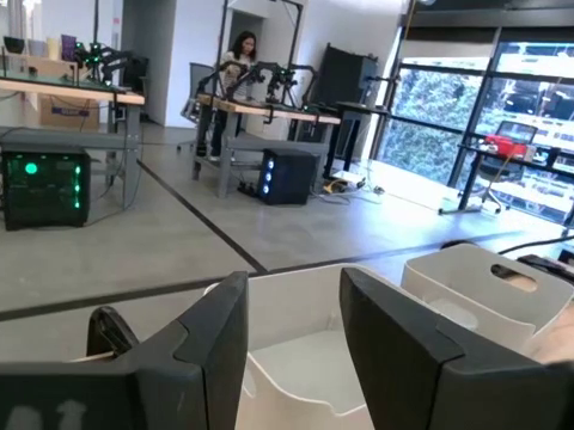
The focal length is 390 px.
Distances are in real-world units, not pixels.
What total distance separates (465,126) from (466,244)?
425.0 centimetres

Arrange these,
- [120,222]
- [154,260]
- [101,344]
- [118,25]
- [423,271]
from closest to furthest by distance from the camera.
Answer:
[101,344]
[423,271]
[154,260]
[120,222]
[118,25]

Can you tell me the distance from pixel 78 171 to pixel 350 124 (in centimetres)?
251.3

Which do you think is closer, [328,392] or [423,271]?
[328,392]

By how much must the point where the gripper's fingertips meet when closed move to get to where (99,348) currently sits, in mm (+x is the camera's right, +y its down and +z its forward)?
(-165, 96, 215)

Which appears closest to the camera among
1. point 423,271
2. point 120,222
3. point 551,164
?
point 423,271

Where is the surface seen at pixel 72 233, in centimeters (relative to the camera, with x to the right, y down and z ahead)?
(-129.3, 11.2, 223.5)

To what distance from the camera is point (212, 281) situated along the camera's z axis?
6.636 feet

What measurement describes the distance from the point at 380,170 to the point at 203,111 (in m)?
2.384

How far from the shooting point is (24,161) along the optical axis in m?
2.043

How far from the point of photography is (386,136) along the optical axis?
501.4 centimetres

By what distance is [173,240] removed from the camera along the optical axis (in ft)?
7.798

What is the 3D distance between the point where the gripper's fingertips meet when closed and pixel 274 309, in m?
0.272

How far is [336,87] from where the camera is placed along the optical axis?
3560mm

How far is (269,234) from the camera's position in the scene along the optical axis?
2.699 m

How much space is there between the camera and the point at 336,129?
3577mm

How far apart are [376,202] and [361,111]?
907 millimetres

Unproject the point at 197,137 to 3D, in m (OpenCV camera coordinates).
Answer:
(-0.797, -0.685, 3.409)

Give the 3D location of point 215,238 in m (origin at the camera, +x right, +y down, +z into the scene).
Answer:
(-0.471, 0.153, 2.520)

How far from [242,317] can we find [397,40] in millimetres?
5297

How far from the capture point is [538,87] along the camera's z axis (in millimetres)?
3878

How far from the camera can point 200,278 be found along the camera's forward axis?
203.0 cm

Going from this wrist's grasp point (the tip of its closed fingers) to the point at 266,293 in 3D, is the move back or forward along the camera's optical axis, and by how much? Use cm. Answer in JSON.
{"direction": "forward", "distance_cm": 24.9}

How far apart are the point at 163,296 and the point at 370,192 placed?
2.852m

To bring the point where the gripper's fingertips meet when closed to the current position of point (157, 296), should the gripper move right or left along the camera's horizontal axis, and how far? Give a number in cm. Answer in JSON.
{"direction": "left", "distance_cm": 62.3}

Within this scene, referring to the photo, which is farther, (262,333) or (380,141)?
(380,141)

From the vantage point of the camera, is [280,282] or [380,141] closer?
[280,282]
